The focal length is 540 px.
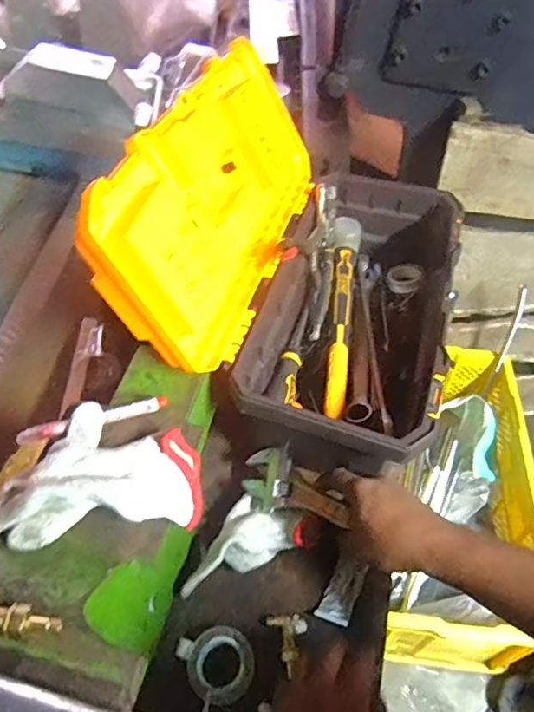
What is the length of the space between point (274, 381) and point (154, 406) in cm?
18.9

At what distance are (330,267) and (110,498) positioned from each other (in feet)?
1.494

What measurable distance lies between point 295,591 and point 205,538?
113 millimetres

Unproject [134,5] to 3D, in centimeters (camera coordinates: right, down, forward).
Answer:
(-50.3, -133.2, 198.2)

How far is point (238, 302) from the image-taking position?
2.006 ft

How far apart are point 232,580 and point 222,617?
0.036m

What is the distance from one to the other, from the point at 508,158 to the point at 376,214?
0.462 meters

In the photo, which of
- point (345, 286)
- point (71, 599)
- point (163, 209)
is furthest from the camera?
point (345, 286)

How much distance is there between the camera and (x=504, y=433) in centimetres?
131.0

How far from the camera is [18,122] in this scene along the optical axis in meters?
1.322

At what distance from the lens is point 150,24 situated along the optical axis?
2052 mm

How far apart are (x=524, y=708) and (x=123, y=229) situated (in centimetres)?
127.2

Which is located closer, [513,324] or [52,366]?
[52,366]

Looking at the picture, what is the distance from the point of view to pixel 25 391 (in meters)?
0.740

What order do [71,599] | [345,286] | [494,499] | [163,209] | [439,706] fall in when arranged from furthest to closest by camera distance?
[494,499] > [439,706] > [345,286] > [163,209] > [71,599]

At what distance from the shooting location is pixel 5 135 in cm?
128.9

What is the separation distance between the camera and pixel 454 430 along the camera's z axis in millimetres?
1322

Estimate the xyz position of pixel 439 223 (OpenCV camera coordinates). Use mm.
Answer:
(256, -197, 785)

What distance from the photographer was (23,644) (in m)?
0.336

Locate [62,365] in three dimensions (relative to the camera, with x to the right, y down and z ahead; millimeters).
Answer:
(-292, 13, 766)

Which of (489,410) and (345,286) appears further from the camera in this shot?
(489,410)

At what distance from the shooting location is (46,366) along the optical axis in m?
0.761

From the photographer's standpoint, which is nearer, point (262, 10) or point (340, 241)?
point (340, 241)
